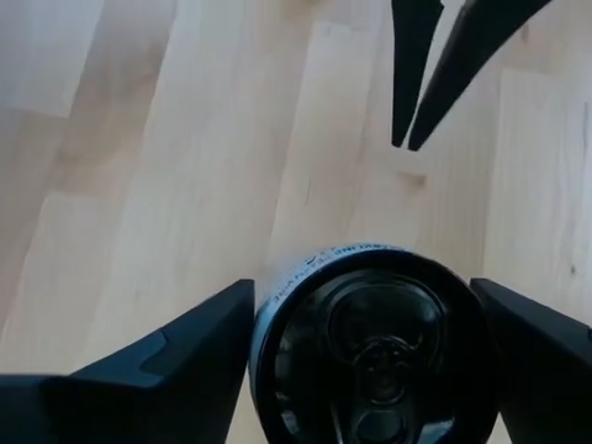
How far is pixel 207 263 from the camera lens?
24.8 centimetres

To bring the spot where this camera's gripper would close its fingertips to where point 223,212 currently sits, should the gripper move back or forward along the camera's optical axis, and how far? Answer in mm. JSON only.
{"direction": "forward", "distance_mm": 146}

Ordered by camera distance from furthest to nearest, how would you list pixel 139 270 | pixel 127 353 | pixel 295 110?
pixel 295 110
pixel 139 270
pixel 127 353

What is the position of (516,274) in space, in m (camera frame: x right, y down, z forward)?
(0.146, 0.035, 0.256)

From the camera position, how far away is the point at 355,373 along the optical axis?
0.278 feet

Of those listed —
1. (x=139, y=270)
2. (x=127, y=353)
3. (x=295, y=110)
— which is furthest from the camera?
(x=295, y=110)

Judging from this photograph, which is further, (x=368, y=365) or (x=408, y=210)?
(x=408, y=210)

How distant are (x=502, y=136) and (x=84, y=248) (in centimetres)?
28.5

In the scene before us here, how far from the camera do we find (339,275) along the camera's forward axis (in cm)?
8.6

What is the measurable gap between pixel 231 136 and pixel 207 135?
0.01 meters

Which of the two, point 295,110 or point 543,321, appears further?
point 295,110

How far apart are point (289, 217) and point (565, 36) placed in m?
0.25

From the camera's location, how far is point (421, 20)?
13.0cm

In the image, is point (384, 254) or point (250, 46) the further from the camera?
point (250, 46)

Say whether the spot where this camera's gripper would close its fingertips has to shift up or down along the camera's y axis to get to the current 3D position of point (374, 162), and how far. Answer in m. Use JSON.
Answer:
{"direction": "up", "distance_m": 0.060}

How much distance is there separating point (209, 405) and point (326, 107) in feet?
0.74

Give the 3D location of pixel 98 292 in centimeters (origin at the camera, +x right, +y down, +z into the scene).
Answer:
(-11.7, 4.2, 24.2)

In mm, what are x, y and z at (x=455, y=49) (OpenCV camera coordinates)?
(54, -58, 131)

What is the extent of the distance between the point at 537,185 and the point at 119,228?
0.913 feet

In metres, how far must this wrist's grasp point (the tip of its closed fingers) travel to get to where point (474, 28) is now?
0.09

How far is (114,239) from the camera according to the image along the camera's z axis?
0.25 meters

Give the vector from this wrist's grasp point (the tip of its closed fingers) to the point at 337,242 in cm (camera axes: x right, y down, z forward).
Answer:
(1.0, -0.7, 14.5)

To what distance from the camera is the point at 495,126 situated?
0.27 metres

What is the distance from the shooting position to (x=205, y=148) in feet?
0.86

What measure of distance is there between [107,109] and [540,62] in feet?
1.01

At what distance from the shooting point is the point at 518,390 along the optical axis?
0.08 m

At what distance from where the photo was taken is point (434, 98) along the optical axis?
0.14 meters
